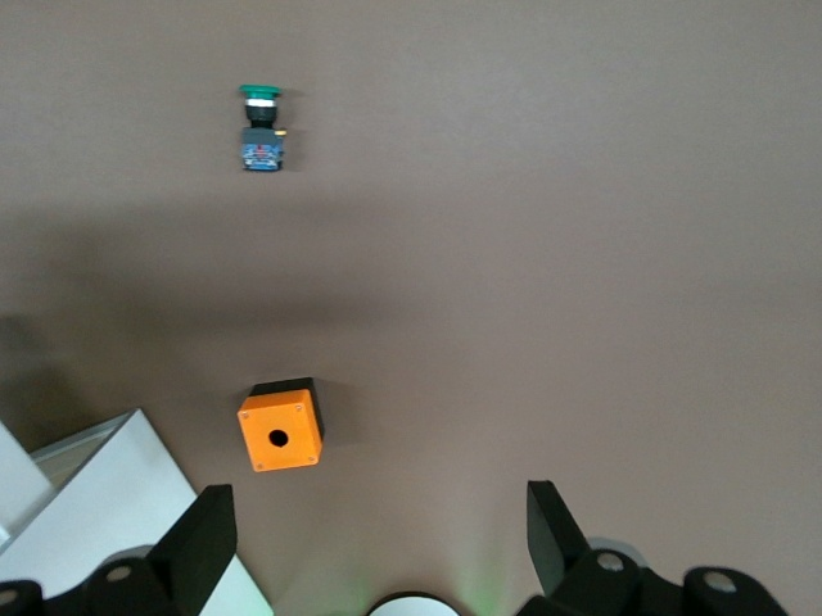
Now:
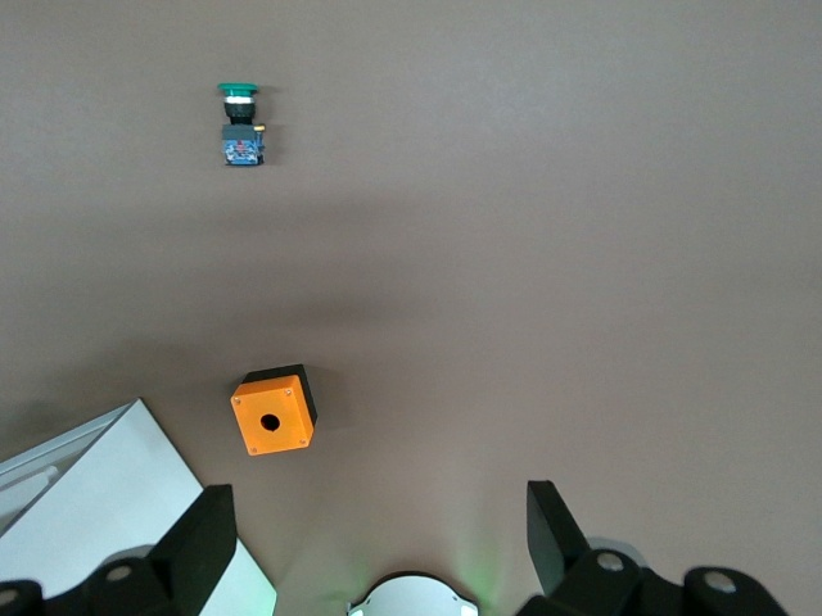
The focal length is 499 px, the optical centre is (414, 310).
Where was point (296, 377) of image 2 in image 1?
[306, 392]
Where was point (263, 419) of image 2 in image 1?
[272, 434]
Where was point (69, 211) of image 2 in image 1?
[75, 210]
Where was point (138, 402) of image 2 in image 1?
[138, 412]
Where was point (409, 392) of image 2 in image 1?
[420, 409]
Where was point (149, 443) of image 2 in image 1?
[148, 455]
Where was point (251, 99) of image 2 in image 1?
[273, 102]
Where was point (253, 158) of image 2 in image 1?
[273, 163]
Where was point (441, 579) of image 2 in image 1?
[443, 600]
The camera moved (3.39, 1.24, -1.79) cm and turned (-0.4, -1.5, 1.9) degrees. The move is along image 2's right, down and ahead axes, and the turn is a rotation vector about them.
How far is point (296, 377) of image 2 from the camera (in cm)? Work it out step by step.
In image 1: (306, 392)
Lens distortion: small
With the camera's turn undone = (306, 392) rotated by (0.4, 1.5, -1.9) degrees = (322, 391)
Shift in x = 322 - 296 = 26 px
Pixels from centre = 322 - 414 = -92 px
Depth = (focal length · move right - pixels from centre · move ahead) / shift = (499 · 3.39 - (-92) · (-1.79)) / 26 = (1691.61 - 164.68) / 26 = 1526.93 / 26 = 58.7 cm
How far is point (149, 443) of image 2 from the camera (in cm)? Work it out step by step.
In image 1: (148, 455)
Lens distortion: small
With the camera's turn undone = (148, 455) rotated by (0.4, 1.5, -1.9) degrees = (170, 458)
Shift in x = 170 - 149 = 21 px
Pixels from centre = 170 - 414 = -244 px
Depth = (focal length · move right - pixels from centre · move ahead) / shift = (499 · 3.39 - (-244) · (-1.79)) / 21 = (1691.61 - 436.76) / 21 = 1254.85 / 21 = 59.8 cm
